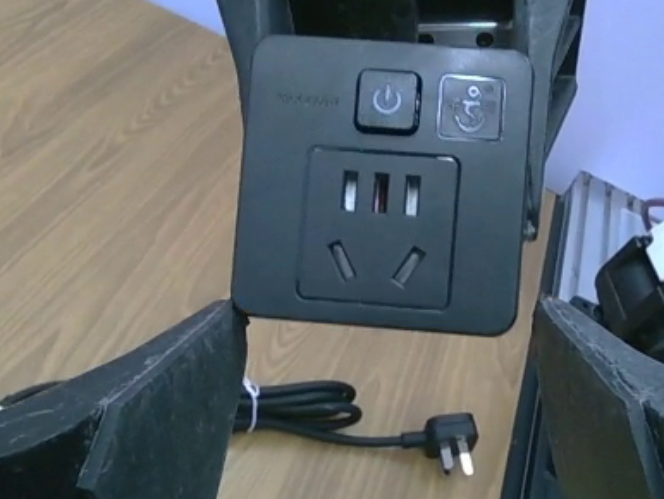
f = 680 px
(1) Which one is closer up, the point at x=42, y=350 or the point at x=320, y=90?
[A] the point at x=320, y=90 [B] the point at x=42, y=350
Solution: A
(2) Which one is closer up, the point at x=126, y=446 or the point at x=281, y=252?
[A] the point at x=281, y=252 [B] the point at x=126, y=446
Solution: B
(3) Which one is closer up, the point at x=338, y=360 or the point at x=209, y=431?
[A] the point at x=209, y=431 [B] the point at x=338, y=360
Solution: A
